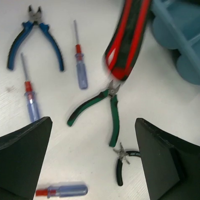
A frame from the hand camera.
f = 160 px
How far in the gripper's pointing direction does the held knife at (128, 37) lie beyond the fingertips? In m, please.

0.104 m

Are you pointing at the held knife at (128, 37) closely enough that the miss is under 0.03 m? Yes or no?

no

